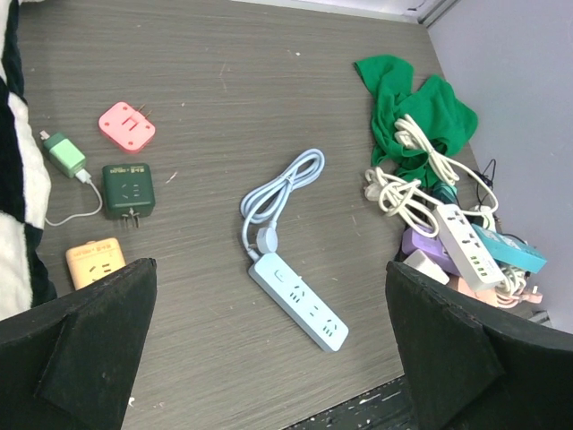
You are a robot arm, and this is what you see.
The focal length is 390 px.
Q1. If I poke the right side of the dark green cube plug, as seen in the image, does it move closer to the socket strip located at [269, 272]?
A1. No.

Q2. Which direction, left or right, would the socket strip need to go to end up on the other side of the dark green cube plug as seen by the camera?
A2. Left.

